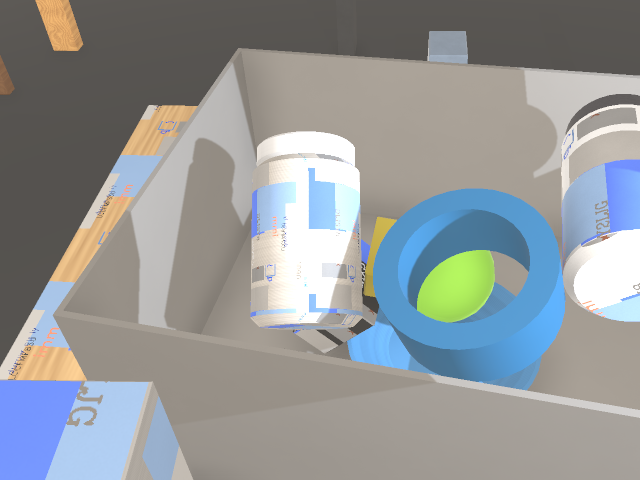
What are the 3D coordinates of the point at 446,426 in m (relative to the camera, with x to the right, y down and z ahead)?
(0.064, 0.094, 0.329)

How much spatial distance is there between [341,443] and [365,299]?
0.460ft

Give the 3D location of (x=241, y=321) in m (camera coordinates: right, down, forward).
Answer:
(-0.067, 0.069, 0.555)

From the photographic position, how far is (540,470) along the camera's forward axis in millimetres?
336

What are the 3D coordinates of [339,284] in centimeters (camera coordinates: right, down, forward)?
(1.2, 2.8, 41.2)

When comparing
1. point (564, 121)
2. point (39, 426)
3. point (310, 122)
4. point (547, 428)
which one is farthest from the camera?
point (310, 122)

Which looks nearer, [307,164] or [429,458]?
[429,458]

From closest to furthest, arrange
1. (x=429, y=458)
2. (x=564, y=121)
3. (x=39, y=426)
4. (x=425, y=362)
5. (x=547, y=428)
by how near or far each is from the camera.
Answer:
(x=39, y=426) → (x=547, y=428) → (x=429, y=458) → (x=425, y=362) → (x=564, y=121)

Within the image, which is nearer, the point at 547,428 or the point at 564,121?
the point at 547,428

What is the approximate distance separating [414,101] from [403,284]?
0.678 ft

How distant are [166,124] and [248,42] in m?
2.178

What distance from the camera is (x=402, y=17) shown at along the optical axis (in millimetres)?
2928

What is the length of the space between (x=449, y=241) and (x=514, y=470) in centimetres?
14.6

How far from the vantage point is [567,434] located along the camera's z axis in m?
0.308

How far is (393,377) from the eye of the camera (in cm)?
31.1

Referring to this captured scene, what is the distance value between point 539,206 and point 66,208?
1.812 meters

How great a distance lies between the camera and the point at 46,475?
0.161 metres

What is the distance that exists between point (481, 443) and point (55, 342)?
0.380 meters

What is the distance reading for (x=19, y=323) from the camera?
1.750m

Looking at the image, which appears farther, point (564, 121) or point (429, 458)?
point (564, 121)

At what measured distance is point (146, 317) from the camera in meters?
0.447

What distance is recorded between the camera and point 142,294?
437 mm

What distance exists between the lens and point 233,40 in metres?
2.864
